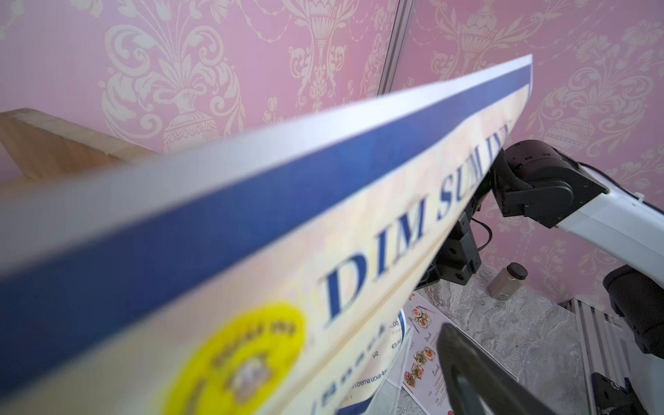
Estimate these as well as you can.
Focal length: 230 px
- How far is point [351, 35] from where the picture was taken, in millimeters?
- 519 mm
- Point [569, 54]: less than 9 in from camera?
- no
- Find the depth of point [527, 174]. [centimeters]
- 24.0 cm
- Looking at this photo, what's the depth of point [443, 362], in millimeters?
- 90 mm
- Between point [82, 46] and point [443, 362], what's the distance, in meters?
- 0.356 m
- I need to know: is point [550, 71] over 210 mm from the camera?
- yes
